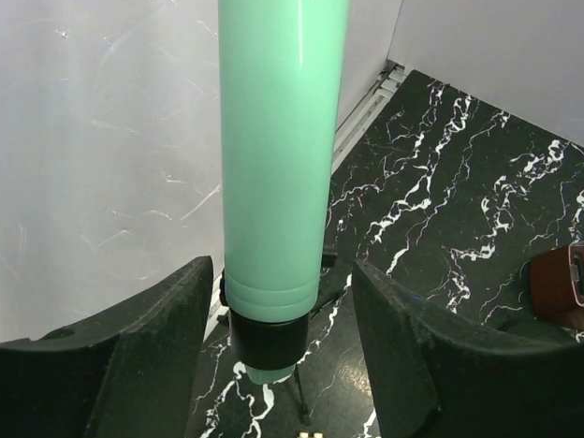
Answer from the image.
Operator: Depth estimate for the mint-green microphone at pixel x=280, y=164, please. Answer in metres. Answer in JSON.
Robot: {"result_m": 0.101}
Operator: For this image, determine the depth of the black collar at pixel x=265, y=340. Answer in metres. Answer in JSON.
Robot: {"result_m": 0.120}
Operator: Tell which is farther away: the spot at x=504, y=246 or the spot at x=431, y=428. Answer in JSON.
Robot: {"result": "spot at x=504, y=246"}
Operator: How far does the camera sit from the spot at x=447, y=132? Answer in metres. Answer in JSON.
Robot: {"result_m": 0.611}
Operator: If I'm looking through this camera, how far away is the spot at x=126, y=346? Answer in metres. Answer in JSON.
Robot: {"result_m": 0.071}
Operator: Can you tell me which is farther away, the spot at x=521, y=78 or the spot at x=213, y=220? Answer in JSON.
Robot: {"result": "spot at x=521, y=78"}
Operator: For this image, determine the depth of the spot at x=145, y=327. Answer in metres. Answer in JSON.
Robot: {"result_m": 0.080}
